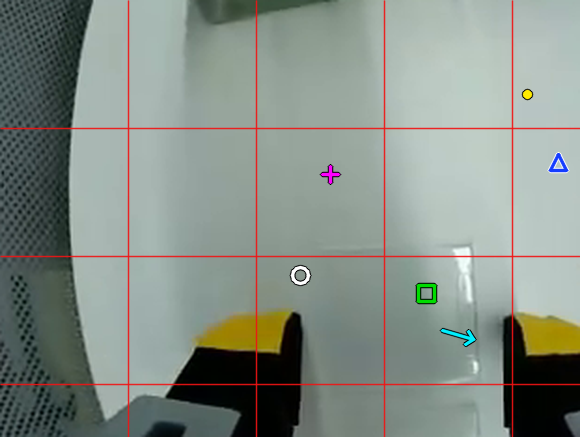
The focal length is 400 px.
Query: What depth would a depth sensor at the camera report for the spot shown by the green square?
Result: It's 0.12 m away.
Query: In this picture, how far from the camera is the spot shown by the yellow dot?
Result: About 0.12 m from the camera.
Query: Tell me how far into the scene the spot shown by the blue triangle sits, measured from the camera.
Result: I'd say 0.11 m.
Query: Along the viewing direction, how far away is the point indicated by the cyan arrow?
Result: Maybe 0.12 m.
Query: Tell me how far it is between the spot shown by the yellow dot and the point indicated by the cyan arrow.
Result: 0.09 m or so.
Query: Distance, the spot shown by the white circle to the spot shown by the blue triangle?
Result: approx 0.10 m
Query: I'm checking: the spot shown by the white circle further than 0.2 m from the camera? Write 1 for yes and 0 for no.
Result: 0
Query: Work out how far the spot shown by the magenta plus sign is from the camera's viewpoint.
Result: About 0.14 m from the camera.
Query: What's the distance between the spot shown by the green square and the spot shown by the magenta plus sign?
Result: About 0.05 m.
